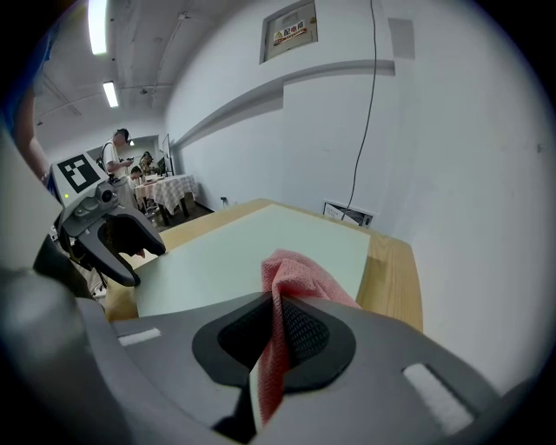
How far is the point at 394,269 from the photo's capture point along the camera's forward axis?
0.695ft

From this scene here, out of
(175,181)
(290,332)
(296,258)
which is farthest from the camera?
(175,181)

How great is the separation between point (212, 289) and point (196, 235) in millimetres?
255

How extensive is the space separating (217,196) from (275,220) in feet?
6.28

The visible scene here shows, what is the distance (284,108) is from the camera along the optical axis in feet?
2.27

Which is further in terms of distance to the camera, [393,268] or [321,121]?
[321,121]

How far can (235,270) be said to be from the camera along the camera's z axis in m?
0.15

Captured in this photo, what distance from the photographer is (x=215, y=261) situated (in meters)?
0.17

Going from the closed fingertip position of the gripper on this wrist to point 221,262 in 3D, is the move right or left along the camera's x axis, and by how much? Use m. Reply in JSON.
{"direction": "left", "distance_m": 0.064}

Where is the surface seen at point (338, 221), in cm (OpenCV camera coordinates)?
(20.7, -1.4, 40.9)

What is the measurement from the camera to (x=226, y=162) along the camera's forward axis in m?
1.47

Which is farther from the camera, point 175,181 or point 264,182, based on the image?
point 175,181

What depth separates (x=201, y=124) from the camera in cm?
147.1

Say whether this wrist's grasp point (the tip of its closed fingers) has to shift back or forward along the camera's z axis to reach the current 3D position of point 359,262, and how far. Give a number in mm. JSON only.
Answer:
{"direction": "forward", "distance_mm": 59}

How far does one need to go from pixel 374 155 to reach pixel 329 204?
1.197 ft

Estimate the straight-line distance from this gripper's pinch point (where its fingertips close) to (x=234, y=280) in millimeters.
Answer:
54

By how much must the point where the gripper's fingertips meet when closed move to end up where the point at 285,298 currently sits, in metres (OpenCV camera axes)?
(0.015, 0.005, -0.010)

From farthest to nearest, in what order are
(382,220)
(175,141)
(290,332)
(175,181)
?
(175,141) → (175,181) → (382,220) → (290,332)

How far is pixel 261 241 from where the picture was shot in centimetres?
20.9

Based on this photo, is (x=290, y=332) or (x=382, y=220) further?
(x=382, y=220)

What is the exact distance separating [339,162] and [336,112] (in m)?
0.28

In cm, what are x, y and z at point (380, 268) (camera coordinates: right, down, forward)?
(21.6, 8.8, 22.1)

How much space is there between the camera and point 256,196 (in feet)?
4.31

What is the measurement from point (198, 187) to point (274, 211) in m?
2.64

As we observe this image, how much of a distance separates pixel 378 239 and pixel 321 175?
1.761ft

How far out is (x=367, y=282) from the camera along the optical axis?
0.19m

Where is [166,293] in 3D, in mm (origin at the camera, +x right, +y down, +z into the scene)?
(-125, 78, 114)
